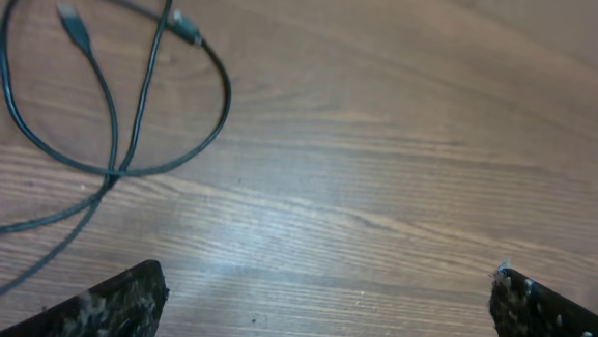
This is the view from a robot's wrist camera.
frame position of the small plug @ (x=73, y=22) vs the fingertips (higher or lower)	higher
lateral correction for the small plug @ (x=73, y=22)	23.6 cm left
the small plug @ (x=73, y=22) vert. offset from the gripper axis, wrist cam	5.4 cm up
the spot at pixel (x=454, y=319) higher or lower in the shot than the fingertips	lower
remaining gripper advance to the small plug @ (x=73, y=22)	25.6 cm
